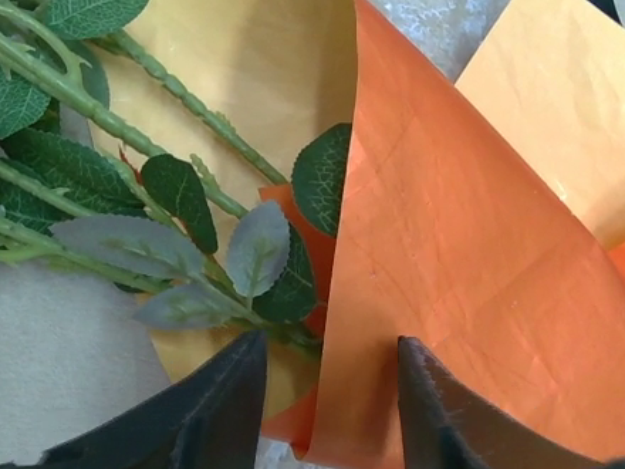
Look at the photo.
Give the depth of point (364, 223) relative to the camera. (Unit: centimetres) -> 14.5 centimetres.
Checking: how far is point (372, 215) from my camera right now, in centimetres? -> 14.6 centimetres.
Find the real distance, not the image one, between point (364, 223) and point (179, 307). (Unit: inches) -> 2.6 inches.
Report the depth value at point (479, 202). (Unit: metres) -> 0.162 metres.
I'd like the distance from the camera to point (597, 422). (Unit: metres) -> 0.171 metres.
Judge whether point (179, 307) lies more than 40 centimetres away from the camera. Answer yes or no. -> No.
